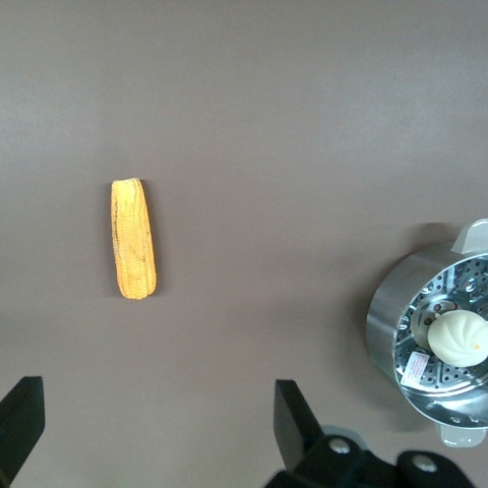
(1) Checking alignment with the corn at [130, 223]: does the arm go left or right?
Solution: Left
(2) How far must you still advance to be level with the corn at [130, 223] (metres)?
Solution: 0.334 metres
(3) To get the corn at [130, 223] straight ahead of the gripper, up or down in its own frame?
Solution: Up
